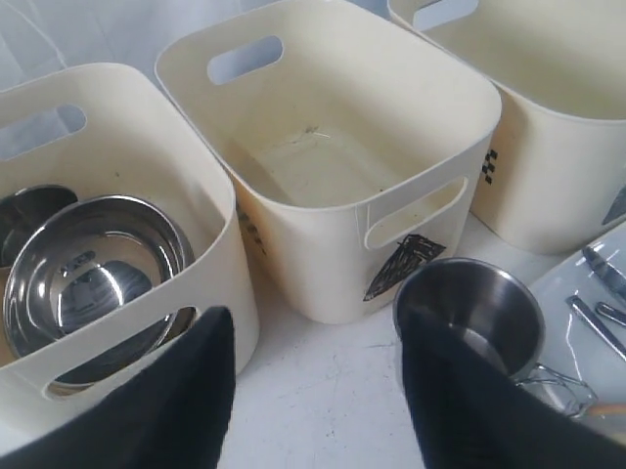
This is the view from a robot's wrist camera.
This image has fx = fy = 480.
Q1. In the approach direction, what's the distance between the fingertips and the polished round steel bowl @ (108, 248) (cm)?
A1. 19.4 cm

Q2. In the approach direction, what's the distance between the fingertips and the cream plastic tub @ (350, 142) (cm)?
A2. 40.0 cm

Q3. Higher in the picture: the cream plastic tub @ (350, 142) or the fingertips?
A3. the cream plastic tub @ (350, 142)

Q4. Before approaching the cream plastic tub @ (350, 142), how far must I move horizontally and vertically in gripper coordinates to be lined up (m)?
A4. right: 0.038 m / down: 0.036 m

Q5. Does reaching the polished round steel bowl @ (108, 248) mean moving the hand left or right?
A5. left

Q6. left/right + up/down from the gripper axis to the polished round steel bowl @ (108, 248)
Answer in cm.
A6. left: 13.9 cm / down: 6.4 cm

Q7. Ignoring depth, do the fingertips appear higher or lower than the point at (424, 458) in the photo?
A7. higher

